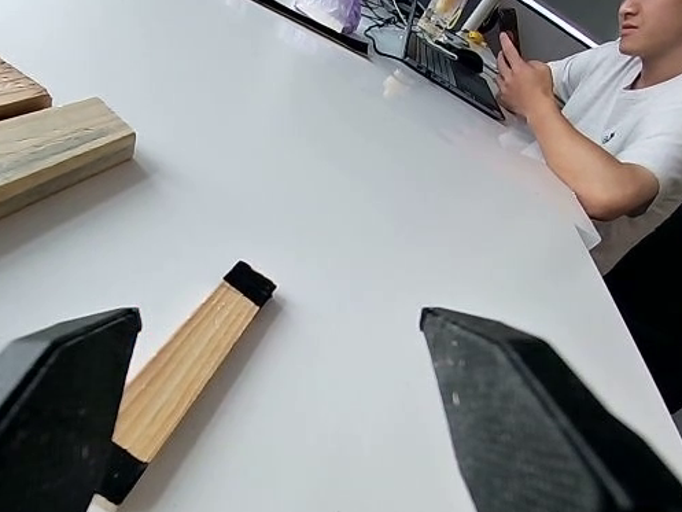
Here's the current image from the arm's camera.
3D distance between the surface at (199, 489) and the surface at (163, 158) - 0.178 meters
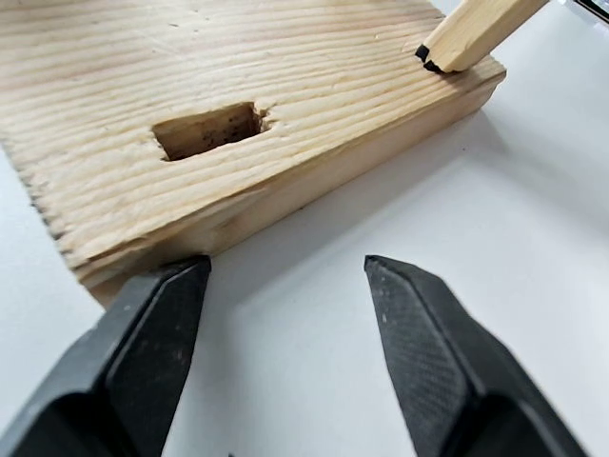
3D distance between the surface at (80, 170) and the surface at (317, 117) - 0.077 meters
